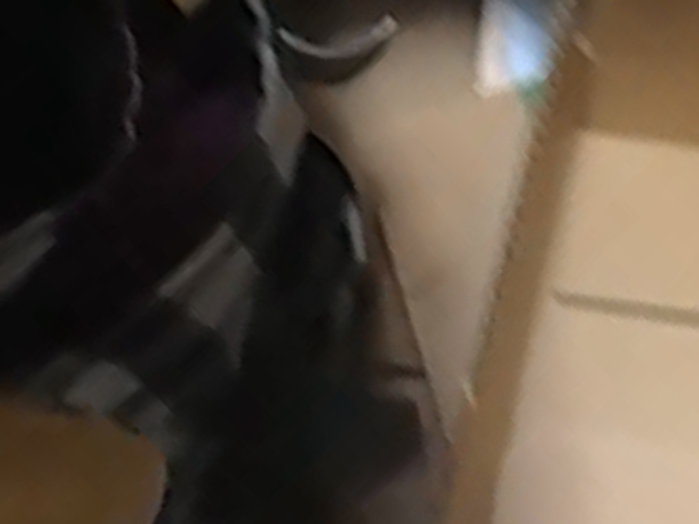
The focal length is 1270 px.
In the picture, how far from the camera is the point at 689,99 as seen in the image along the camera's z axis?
0.583 m

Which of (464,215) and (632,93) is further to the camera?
(464,215)

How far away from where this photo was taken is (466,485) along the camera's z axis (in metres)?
0.592

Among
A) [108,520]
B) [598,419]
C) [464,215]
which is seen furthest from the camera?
[464,215]

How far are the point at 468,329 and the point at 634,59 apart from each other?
0.498 ft

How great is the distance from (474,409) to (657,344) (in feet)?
0.300

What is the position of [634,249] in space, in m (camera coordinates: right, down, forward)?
(0.137, -0.006, 0.602)

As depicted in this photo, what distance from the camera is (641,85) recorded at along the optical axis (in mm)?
574

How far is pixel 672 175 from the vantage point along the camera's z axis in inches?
24.07

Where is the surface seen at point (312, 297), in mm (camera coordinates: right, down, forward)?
(-17, 17, 631)

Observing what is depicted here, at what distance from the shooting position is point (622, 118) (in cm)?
60.1

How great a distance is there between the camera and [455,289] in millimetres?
624

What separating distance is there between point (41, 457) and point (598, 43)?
13.72 inches

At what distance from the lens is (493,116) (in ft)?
2.187

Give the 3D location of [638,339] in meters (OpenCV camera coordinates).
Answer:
(0.136, 0.037, 0.589)

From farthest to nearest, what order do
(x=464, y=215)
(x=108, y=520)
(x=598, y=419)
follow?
(x=464, y=215)
(x=598, y=419)
(x=108, y=520)

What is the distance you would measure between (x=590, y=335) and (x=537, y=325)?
25 mm

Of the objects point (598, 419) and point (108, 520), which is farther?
point (598, 419)

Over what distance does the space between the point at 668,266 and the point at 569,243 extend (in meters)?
0.049

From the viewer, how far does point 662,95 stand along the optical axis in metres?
0.581

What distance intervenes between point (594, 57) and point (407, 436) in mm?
274

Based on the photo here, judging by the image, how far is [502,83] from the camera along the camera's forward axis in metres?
0.671
